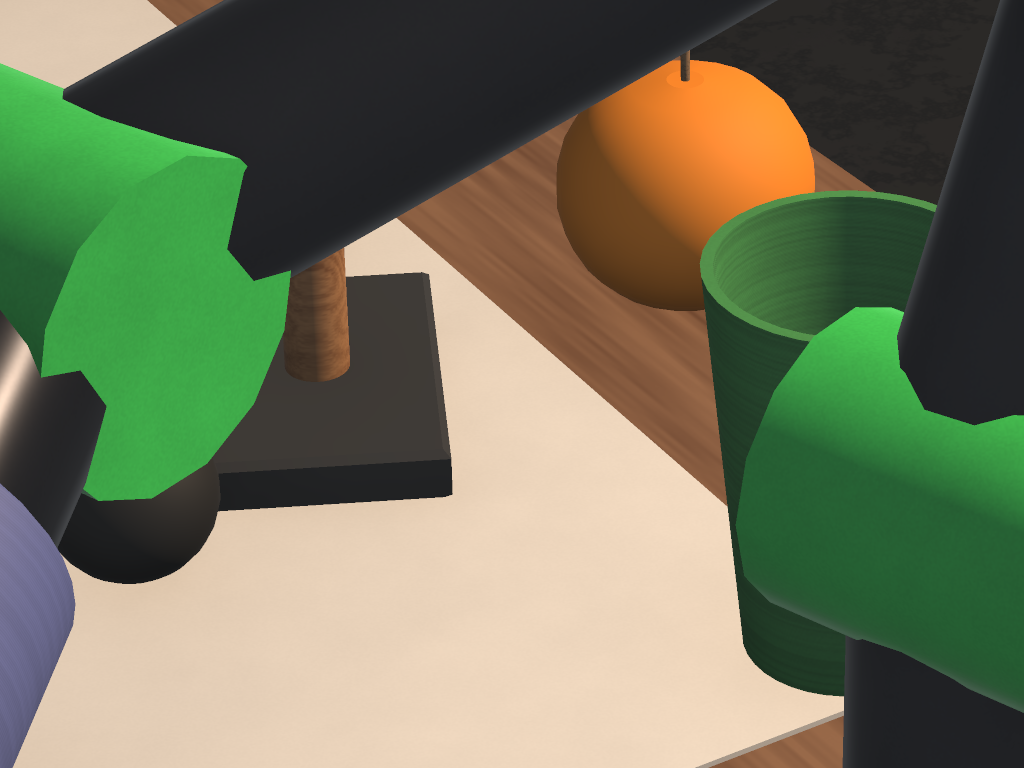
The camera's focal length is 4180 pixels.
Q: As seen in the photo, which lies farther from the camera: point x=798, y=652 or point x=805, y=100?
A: point x=805, y=100
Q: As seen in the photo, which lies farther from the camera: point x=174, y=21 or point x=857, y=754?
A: point x=174, y=21
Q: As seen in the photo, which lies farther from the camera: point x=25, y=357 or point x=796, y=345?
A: point x=796, y=345
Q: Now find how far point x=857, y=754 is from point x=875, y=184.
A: 74.5 inches
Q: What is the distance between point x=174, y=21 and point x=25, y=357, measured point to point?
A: 24.0 inches
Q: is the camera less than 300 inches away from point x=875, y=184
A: yes
